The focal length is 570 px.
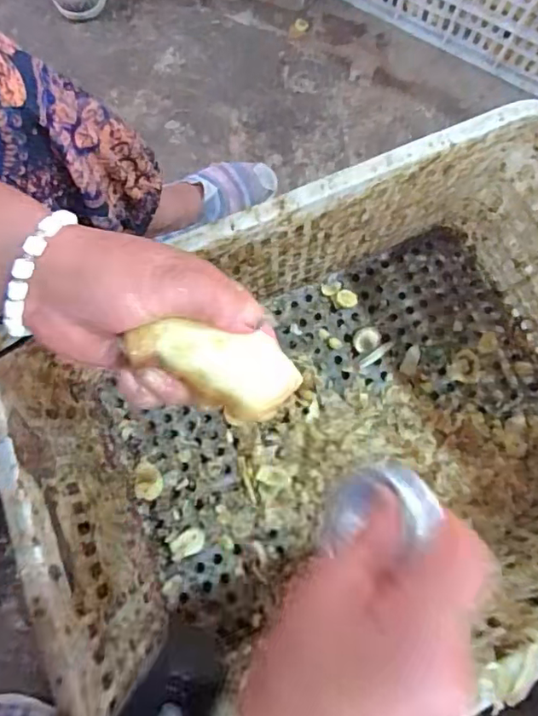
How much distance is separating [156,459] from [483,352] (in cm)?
40.7

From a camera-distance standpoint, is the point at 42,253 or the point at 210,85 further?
the point at 210,85

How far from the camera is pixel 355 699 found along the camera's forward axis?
24.0cm

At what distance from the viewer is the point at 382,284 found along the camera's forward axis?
0.717 m

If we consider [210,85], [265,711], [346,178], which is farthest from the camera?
[210,85]

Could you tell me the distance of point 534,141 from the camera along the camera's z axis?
489mm

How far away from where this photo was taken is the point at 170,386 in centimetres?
29.6

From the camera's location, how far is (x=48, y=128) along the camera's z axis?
0.361 meters

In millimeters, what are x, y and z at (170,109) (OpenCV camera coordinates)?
(-144, -365, 749)

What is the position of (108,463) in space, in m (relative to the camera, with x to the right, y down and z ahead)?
(-0.172, 0.098, 0.635)

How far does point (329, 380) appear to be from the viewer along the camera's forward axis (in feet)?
2.301

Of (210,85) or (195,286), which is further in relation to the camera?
(210,85)

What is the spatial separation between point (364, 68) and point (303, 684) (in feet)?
2.530

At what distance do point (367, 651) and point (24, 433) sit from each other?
309mm

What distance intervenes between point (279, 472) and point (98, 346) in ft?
1.371

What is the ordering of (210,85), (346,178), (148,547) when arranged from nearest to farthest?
(346,178) < (148,547) < (210,85)

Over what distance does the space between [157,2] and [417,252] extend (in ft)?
1.803

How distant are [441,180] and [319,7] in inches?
17.59

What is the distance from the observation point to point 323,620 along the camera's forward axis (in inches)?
9.99

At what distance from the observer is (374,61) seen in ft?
2.515

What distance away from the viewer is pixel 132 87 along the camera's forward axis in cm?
76.0

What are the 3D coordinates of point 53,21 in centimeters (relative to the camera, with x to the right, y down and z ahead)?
(-33.7, -52.5, 76.9)
